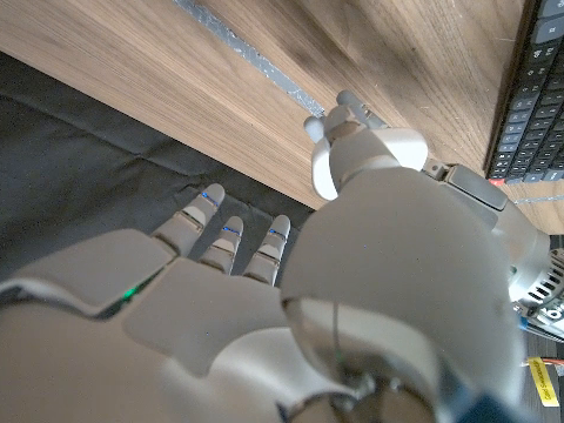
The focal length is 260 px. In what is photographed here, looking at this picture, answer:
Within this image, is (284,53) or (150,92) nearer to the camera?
(284,53)

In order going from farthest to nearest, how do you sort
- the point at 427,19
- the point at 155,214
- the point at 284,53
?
the point at 155,214
the point at 284,53
the point at 427,19

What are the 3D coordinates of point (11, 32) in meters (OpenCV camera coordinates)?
(-0.312, -0.190, 0.292)

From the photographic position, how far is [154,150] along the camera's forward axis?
46.4 cm

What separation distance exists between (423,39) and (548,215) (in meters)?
0.554

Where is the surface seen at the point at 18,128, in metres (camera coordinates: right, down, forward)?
(-0.361, -0.104, 0.344)

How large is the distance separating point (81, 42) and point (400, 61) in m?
0.352

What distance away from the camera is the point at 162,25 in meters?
0.266

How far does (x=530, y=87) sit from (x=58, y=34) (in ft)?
1.596

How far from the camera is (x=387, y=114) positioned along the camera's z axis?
0.347 m

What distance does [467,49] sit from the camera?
0.250 m

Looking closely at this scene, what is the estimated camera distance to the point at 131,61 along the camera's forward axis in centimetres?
31.6

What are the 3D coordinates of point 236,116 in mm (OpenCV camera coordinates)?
(-70, -132, 397)

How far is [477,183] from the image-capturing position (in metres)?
0.222

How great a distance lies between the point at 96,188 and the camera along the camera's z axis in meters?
0.403

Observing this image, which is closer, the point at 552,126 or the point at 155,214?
the point at 552,126

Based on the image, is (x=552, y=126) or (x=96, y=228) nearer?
(x=552, y=126)

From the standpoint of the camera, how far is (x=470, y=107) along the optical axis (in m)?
0.316

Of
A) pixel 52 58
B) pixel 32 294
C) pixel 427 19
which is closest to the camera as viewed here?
pixel 32 294

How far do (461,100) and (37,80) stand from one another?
553mm

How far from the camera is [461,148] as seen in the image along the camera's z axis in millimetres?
394

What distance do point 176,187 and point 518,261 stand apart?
0.481 metres
